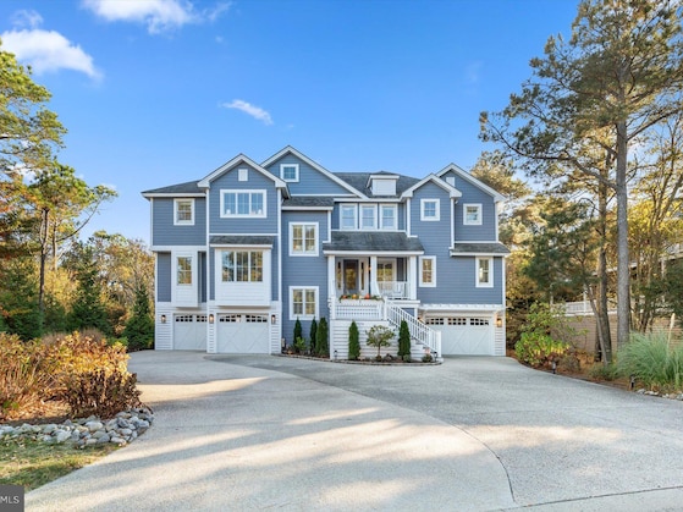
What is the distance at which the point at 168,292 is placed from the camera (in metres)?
19.4

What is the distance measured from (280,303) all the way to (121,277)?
21.9 m

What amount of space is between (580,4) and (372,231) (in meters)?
11.5

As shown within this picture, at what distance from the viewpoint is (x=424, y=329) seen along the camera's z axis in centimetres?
1580

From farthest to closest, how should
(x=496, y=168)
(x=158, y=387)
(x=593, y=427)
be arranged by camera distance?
1. (x=496, y=168)
2. (x=158, y=387)
3. (x=593, y=427)

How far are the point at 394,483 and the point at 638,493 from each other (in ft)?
7.64

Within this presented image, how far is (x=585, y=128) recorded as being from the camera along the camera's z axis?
12256 mm

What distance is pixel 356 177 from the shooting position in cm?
2307

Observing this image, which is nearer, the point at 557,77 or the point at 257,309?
the point at 557,77

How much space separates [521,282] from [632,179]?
8175mm

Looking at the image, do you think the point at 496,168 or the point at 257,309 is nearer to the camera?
the point at 257,309

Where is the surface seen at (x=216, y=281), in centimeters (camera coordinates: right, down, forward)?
(-538, 111, 1747)

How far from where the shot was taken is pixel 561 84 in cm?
1310

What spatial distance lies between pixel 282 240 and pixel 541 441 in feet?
48.4

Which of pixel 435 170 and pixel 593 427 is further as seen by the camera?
pixel 435 170

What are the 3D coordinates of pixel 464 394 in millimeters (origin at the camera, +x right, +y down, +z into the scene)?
(2659, 2983, 8876)

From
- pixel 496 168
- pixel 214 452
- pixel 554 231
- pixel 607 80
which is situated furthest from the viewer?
pixel 496 168

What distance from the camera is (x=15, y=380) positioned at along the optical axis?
21.1ft

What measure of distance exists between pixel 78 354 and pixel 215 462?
431 cm

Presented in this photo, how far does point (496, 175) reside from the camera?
27370mm

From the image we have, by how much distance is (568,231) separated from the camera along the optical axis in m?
15.8

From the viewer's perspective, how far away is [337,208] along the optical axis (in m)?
20.3

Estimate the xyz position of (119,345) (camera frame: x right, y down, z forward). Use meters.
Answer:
(-4.37, 1.75, 7.91)
